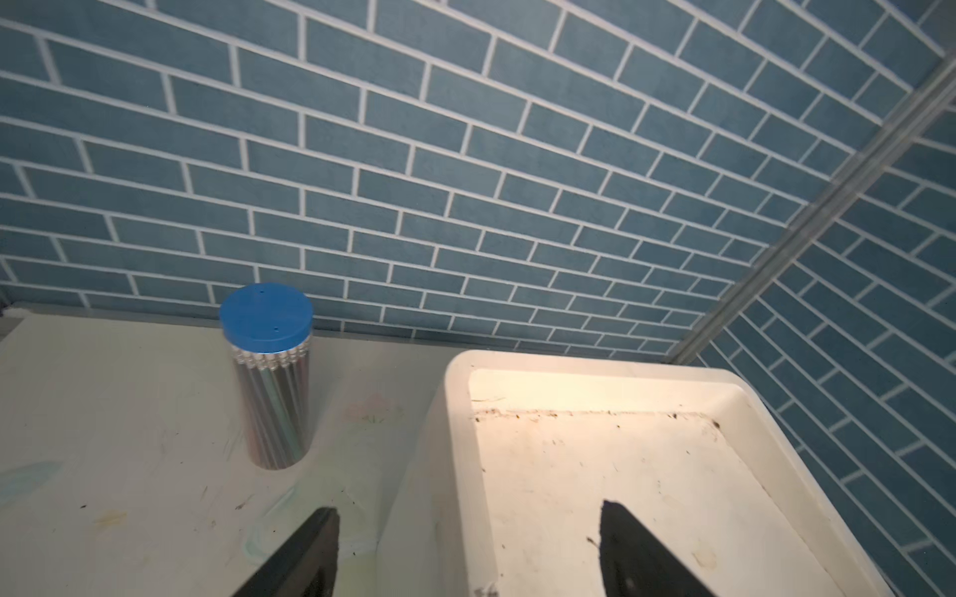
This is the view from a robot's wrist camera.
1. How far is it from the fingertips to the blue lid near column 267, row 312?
Around 0.25 m to the blue lid near column 267, row 312.
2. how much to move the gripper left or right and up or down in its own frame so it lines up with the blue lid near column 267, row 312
It's 0.17 m to the left and 0.03 m down.
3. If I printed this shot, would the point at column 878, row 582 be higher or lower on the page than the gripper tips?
In the shot, the point at column 878, row 582 appears lower than the gripper tips.
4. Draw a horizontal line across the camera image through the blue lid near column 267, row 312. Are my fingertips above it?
No.
